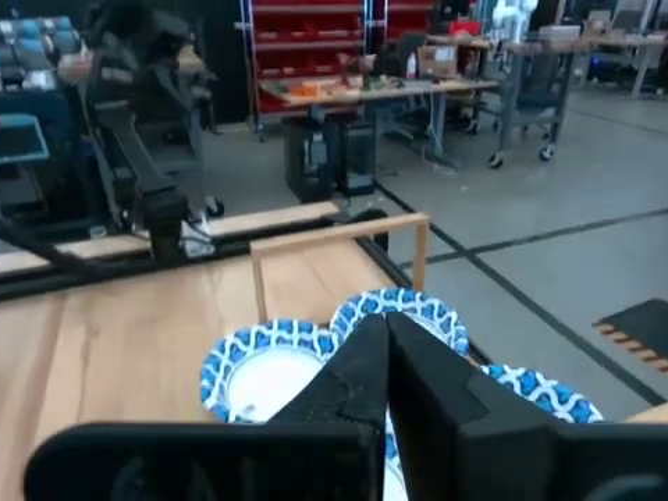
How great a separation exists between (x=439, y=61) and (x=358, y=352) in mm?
4000

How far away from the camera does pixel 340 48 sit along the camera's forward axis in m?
4.439

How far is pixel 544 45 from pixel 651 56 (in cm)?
364.6

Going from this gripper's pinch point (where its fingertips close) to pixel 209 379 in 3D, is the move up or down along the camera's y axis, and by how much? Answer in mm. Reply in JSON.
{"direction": "down", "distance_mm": 128}

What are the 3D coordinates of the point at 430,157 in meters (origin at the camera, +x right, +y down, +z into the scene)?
(0.871, -0.831, 4.041)

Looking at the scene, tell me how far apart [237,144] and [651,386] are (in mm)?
3897

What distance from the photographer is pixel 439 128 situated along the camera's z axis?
3.929 m

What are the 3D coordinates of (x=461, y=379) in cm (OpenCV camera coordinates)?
(2.0, 2.0, 7.0)

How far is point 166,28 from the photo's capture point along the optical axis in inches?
23.36

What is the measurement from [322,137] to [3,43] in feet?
5.889

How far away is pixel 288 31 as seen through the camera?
4278 millimetres

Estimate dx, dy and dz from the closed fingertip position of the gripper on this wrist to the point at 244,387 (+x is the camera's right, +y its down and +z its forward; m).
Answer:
(-0.121, 0.148, 0.439)

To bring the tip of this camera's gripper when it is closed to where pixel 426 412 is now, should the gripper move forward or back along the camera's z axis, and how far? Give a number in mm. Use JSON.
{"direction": "back", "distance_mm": 39}

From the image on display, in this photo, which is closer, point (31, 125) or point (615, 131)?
point (31, 125)

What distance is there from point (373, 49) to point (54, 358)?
4.590 metres

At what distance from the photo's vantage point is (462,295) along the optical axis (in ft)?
7.219

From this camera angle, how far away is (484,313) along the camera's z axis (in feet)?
6.765

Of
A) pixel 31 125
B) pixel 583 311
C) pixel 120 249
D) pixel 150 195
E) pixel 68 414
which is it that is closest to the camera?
pixel 68 414

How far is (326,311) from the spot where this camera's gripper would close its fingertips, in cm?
61.8

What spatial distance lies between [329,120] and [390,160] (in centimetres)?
97.8

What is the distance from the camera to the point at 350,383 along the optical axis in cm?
6.8

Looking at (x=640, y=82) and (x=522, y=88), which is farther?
(x=640, y=82)

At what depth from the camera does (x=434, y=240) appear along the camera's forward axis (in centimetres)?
272.3

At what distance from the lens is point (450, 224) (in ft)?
9.475

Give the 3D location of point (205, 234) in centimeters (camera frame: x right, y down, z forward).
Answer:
(-25.3, -3.1, 88.7)

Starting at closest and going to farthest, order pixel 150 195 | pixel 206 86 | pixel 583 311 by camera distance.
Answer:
pixel 206 86
pixel 150 195
pixel 583 311
